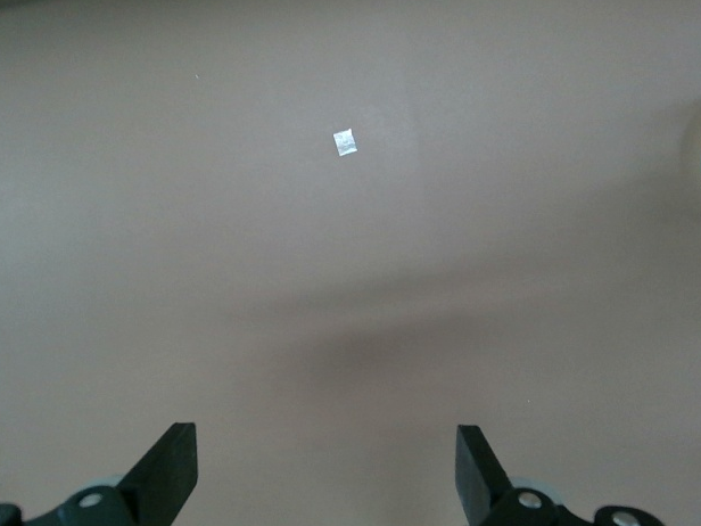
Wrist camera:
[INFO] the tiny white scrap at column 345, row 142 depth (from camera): 57.5 cm
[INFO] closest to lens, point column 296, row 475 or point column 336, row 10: Point column 336, row 10
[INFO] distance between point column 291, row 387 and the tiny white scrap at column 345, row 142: 34.8 cm
